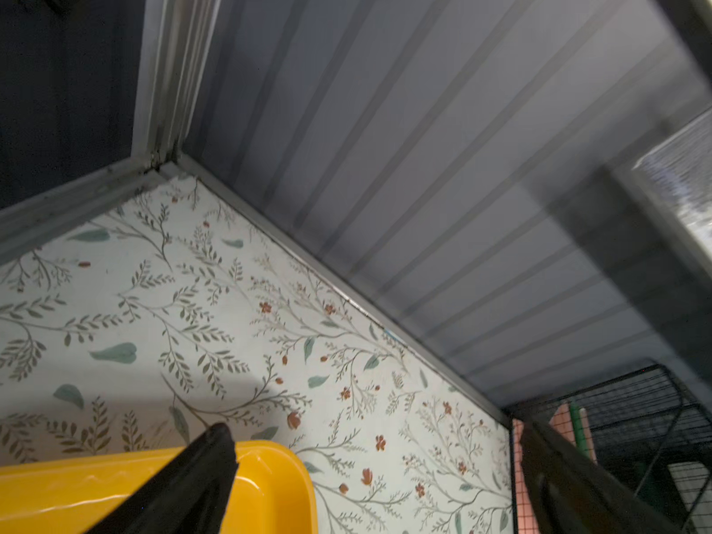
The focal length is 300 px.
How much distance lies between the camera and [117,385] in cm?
26.7

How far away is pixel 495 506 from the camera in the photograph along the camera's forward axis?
0.42 m

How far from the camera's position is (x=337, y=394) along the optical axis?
0.37 meters

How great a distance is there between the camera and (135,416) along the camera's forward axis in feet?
0.86

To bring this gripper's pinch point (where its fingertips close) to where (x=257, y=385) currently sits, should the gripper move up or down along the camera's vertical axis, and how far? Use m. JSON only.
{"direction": "down", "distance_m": 0.068}

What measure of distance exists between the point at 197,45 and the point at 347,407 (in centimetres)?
43.4

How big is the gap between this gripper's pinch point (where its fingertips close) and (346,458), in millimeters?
288

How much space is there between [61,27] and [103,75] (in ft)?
0.20

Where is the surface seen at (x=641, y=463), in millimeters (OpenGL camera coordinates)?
(505, -323, -494)

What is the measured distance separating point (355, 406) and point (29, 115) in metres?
0.42

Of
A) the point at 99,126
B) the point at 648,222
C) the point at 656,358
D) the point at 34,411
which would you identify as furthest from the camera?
the point at 656,358

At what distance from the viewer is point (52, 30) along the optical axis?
0.857 ft

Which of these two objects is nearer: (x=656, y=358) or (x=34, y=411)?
(x=34, y=411)

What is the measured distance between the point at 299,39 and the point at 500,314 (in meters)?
0.43

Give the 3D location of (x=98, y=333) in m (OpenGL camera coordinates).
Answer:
(-0.226, -0.055, -0.278)

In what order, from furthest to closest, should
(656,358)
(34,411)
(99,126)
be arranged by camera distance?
(656,358), (99,126), (34,411)

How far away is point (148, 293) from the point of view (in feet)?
1.04

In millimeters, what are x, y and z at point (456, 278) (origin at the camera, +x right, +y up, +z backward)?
(150, -16, -433)

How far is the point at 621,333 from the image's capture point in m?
0.39

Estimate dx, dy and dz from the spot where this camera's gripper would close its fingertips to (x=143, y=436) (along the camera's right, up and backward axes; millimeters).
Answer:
(-181, -81, -164)

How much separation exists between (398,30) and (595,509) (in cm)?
35.7

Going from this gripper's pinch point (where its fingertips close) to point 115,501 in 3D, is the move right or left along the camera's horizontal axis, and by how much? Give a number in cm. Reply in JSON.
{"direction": "left", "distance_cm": 17.7}

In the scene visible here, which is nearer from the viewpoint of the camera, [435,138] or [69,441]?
[69,441]

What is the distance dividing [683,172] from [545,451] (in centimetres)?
30.2

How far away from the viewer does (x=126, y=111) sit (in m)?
0.38

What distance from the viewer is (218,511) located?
0.09 meters

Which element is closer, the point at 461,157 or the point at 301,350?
the point at 461,157
